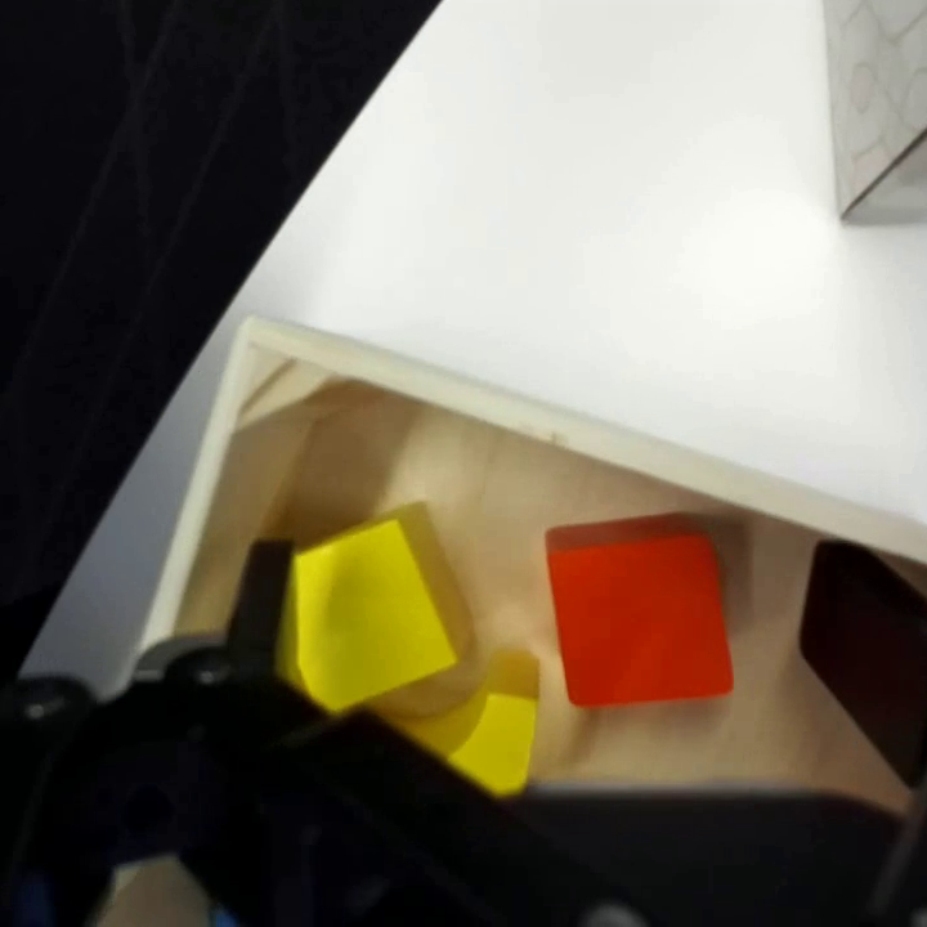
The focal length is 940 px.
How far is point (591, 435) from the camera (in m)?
0.14
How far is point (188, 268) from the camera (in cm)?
103.2
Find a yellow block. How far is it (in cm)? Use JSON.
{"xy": [365, 617], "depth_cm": 17.3}
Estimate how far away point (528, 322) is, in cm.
19.5
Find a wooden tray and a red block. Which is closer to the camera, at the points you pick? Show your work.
Wooden tray: at (648, 458), depth ≈ 13.8 cm
Red block: at (645, 617), depth ≈ 16.6 cm
Comparison: 13.8 < 16.6
Closer: wooden tray
